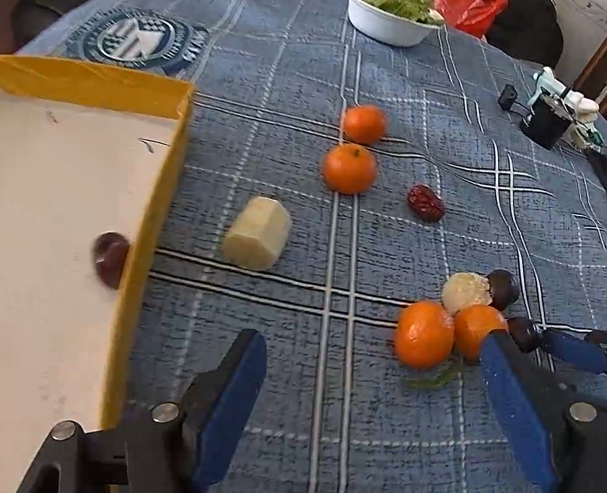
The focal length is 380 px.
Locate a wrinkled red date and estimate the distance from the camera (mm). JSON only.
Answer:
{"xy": [426, 203], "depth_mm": 266}

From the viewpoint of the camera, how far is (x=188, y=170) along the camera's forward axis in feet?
0.819

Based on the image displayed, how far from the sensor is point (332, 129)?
314mm

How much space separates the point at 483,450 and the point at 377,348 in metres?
0.089

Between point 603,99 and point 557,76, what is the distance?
1.380 feet

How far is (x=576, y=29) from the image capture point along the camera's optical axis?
1.248m

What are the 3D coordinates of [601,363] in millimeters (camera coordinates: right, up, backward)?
(194, -82, -188)

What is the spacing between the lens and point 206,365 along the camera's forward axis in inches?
7.08

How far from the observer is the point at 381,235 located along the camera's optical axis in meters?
0.258

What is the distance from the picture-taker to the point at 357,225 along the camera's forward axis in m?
0.258

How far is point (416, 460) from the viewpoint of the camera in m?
0.171

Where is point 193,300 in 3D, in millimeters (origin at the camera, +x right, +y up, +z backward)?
(-60, -29, -199)

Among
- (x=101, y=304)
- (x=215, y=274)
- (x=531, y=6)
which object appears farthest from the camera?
(x=531, y=6)

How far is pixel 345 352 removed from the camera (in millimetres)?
203

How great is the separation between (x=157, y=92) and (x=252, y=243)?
136mm

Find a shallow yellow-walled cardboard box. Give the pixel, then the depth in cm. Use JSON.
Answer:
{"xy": [152, 214], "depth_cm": 18.2}

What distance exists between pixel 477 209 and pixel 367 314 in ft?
0.474

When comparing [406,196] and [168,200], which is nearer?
[168,200]

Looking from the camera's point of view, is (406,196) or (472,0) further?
(472,0)
